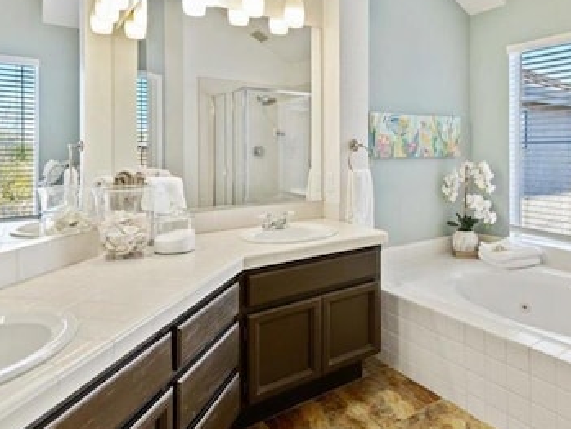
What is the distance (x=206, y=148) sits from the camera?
8.05ft

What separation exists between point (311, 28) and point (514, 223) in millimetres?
2119

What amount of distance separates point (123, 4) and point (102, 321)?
4.98 ft

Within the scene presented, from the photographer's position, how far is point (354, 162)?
9.19 ft

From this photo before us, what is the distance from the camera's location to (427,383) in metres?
2.37

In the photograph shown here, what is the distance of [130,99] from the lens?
2150mm

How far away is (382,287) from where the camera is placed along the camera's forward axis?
104 inches

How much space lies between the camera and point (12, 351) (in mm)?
1281

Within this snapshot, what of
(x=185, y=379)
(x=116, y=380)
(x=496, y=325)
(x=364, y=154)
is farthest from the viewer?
(x=364, y=154)

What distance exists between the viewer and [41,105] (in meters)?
1.65

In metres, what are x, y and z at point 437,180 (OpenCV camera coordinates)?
(1.24, -0.27, 3.36)

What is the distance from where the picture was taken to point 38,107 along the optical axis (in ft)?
5.37

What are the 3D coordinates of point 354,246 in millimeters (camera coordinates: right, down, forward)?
(373, 158, 2277)

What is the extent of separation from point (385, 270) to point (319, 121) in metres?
1.13

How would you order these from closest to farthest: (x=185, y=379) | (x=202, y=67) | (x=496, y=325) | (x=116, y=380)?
1. (x=116, y=380)
2. (x=185, y=379)
3. (x=496, y=325)
4. (x=202, y=67)

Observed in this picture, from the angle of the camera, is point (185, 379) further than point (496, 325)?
No

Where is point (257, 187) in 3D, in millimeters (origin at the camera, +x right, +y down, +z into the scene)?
(-147, -175, 2692)

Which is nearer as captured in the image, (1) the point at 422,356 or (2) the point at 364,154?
(1) the point at 422,356

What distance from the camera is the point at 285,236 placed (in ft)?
7.86

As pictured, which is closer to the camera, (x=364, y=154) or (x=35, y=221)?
(x=35, y=221)

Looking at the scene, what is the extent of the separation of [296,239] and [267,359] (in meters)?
0.57

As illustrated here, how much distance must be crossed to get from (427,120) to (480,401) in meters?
1.99

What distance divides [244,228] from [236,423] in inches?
38.9
